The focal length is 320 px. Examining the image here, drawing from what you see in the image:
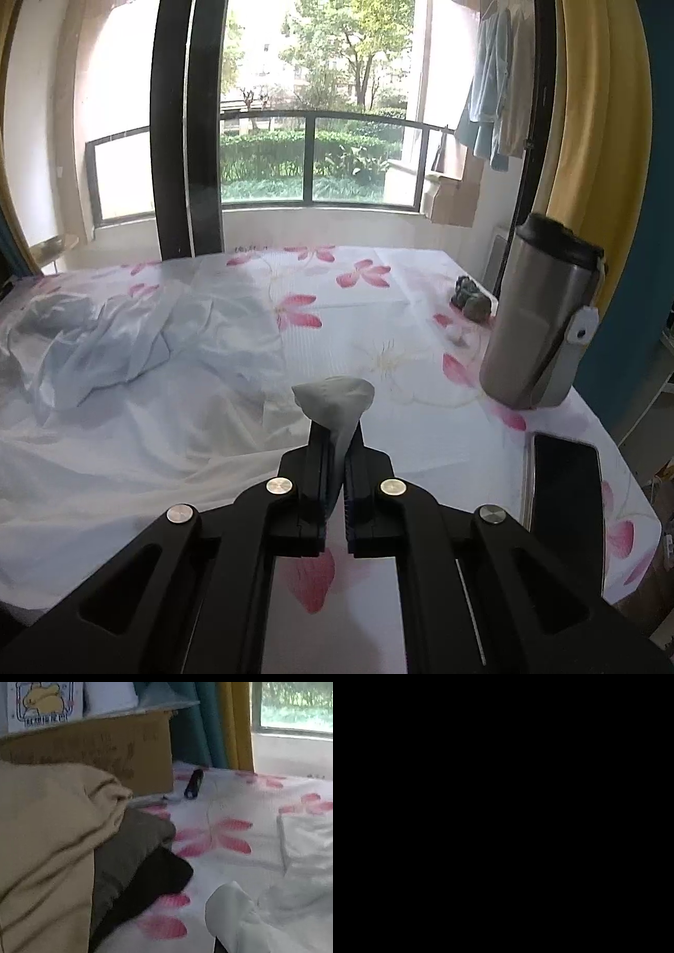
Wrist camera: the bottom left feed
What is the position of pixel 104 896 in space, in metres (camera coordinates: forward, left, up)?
(0.254, 0.053, -0.063)

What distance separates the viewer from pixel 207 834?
383 millimetres

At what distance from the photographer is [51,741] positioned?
433 mm

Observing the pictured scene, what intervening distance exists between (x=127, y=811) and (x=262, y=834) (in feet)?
0.54

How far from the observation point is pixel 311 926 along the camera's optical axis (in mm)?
235

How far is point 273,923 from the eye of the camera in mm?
246

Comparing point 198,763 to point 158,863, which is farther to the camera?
point 198,763

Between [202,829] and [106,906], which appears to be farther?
[202,829]

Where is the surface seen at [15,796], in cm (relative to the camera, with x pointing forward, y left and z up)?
(25.4, 13.2, 2.1)

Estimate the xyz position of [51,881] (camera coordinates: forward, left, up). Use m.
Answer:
(0.228, 0.089, -0.046)

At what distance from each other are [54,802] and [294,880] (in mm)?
228

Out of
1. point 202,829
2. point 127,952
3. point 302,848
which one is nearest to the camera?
point 127,952

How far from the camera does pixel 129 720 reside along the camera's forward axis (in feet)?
1.43

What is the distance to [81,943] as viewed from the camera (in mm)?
218

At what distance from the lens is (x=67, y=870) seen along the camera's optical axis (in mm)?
242

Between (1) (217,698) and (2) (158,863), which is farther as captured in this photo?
(1) (217,698)

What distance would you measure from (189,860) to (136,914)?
0.09 meters

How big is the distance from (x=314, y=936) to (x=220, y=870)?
0.12 meters

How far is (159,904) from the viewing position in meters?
0.28

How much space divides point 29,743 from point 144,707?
175 mm

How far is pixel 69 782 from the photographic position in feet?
0.96

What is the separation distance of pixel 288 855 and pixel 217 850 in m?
0.08

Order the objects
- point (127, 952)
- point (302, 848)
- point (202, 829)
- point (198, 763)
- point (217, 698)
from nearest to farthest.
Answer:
point (127, 952), point (302, 848), point (202, 829), point (217, 698), point (198, 763)
